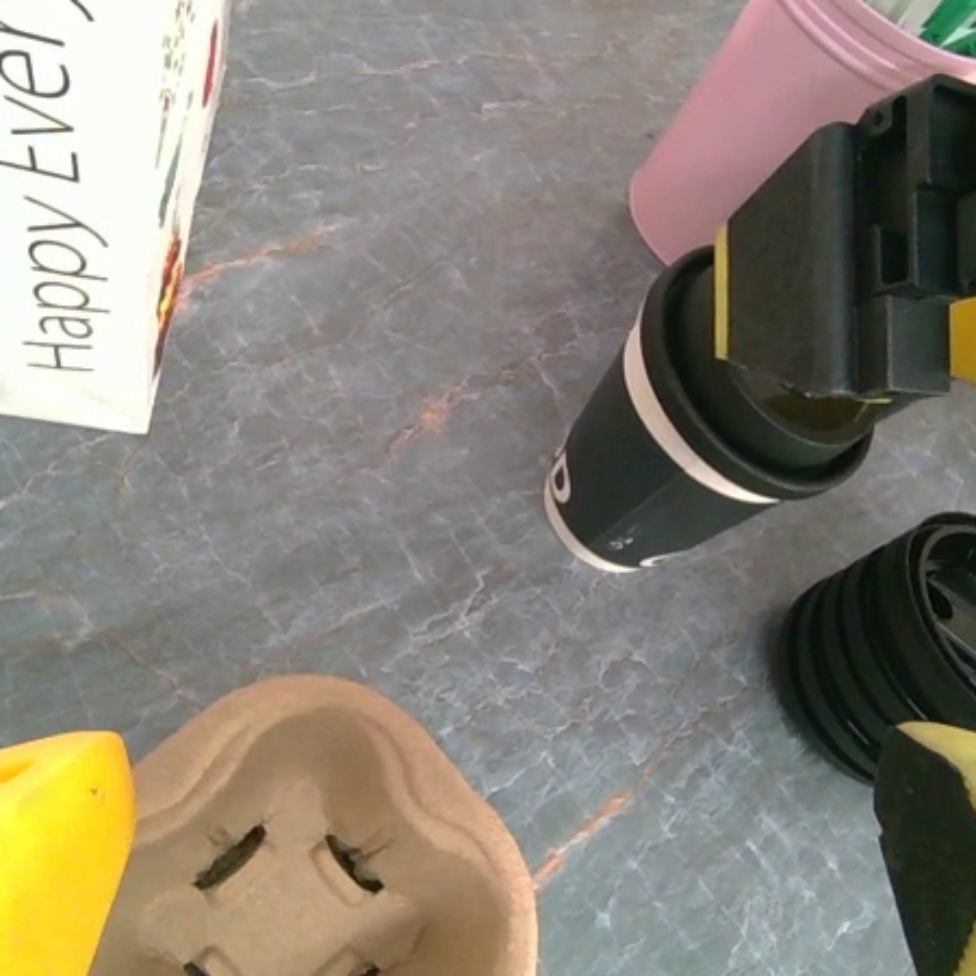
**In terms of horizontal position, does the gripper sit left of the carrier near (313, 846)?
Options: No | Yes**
No

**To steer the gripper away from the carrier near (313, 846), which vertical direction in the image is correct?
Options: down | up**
up

